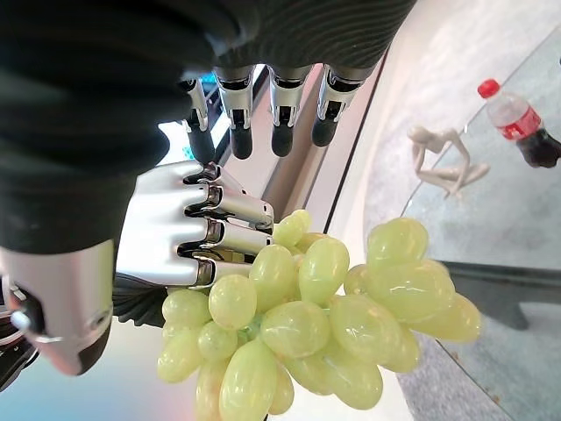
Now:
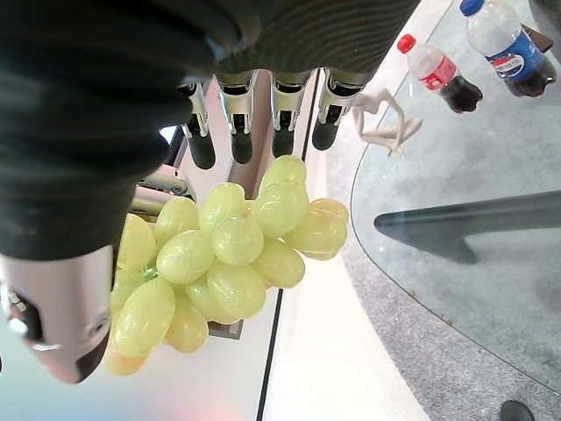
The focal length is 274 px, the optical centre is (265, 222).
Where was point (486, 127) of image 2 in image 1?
[556, 183]
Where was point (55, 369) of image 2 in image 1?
on the gripper
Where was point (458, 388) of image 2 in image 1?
out of view
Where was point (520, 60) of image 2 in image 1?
out of view
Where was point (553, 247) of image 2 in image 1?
out of view
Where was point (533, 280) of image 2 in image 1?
out of view
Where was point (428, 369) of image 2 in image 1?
out of view
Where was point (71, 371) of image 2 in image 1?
on the gripper
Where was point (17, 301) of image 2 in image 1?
on the gripper
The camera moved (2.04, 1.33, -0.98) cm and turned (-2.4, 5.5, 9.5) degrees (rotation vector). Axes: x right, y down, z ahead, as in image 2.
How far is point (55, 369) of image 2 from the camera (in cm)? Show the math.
In image 1: it moves with the camera, so can't triangulate
Estimated depth: about 6.2 cm
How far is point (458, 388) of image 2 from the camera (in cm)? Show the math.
In image 1: out of view, so can't triangulate
Estimated depth: about 77.3 cm
